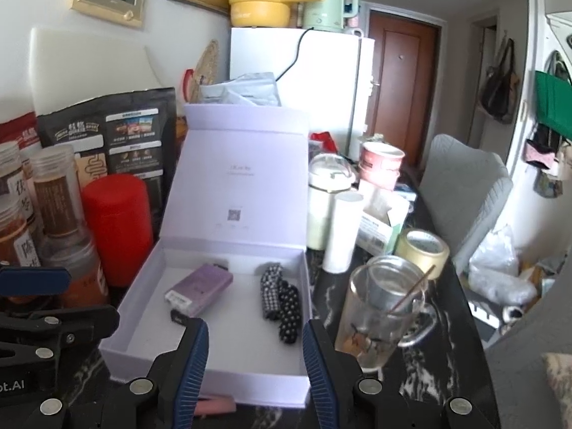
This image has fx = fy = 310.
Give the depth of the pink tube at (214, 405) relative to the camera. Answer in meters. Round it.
0.28 meters
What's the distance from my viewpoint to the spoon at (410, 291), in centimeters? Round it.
31 centimeters
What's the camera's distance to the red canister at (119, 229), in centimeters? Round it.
38 centimeters
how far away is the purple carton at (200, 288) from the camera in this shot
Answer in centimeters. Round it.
39 centimeters
